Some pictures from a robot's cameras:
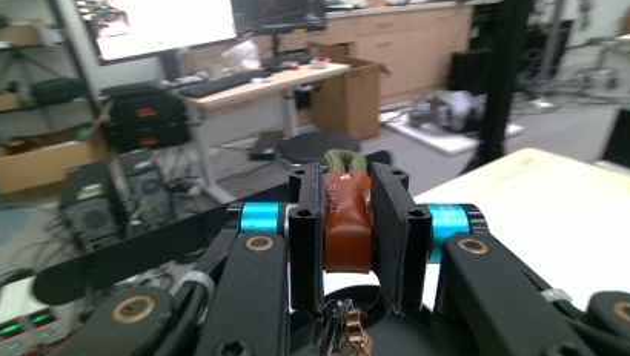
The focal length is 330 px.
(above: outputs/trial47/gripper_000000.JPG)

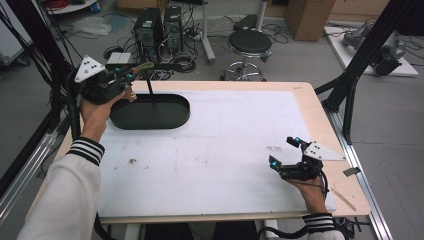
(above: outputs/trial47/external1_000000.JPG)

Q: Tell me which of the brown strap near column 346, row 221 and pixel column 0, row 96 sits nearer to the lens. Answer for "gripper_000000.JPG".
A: the brown strap near column 346, row 221
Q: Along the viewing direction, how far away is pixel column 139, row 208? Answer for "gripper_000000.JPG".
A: 1.51 m
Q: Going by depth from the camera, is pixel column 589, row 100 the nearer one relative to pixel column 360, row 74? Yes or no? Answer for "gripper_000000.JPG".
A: no
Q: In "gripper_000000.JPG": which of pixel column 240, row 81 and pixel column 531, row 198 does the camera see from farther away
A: pixel column 240, row 81
